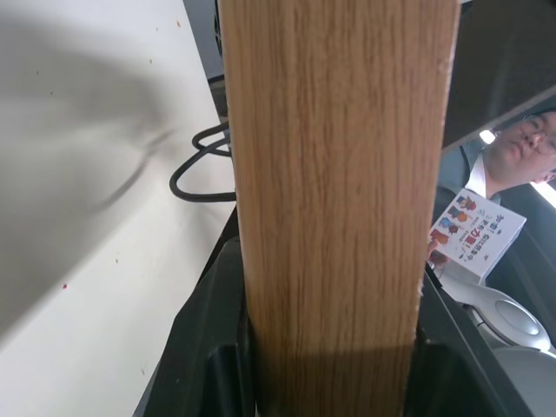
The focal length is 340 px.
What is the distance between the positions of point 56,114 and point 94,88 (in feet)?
0.14

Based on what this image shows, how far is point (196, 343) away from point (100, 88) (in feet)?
0.70

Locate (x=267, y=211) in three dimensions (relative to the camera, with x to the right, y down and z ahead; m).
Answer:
(-0.002, 0.000, 0.053)

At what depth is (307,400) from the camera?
0.06m

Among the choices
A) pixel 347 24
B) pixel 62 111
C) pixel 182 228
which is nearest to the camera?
pixel 347 24

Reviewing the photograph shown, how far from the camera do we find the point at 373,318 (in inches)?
2.20

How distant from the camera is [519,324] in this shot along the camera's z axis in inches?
10.96

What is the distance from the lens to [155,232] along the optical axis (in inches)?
9.49

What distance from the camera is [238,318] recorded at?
5.9 centimetres

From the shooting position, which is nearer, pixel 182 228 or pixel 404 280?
pixel 404 280

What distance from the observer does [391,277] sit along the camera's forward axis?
0.178ft

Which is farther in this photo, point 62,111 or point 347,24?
point 62,111

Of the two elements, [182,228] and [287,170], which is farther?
[182,228]

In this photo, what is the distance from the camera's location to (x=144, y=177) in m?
0.24

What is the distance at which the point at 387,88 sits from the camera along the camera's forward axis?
4.9cm

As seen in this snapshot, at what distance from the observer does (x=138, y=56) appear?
0.868 ft

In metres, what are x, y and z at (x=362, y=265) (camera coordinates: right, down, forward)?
(0.013, 0.009, 0.054)

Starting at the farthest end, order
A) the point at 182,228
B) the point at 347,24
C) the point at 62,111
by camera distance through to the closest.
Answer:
the point at 182,228
the point at 62,111
the point at 347,24

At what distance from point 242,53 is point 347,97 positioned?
0.056 feet

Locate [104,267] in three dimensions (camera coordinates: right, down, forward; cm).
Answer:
(-9.6, 3.2, 18.9)

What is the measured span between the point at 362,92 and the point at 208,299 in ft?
0.15

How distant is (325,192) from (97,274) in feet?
0.56
